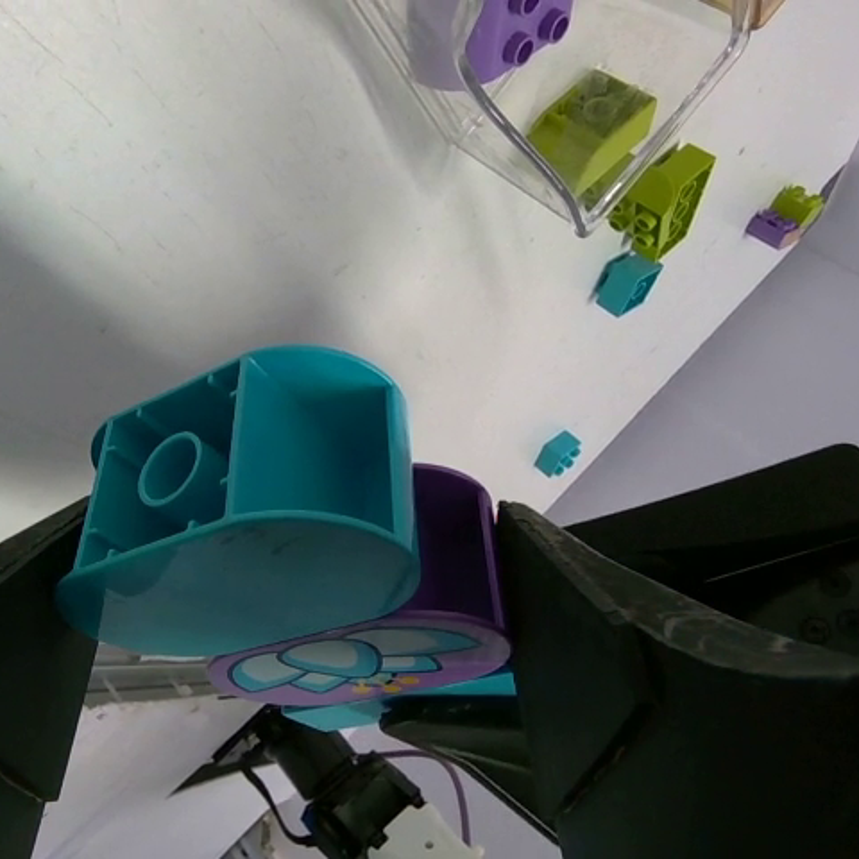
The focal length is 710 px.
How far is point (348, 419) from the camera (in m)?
0.115
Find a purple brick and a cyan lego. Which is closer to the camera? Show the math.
Purple brick: pixel (768, 228), depth ≈ 61.0 cm
Cyan lego: pixel (247, 527), depth ≈ 8.9 cm
Comparison: 8.9 < 61.0
Closer to the camera: cyan lego
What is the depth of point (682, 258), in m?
0.552
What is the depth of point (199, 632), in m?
0.118
